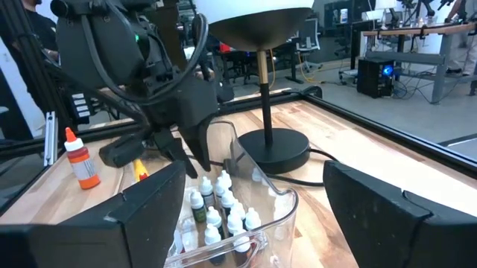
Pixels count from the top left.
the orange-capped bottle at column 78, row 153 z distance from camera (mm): 437
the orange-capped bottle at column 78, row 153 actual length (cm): 12.1
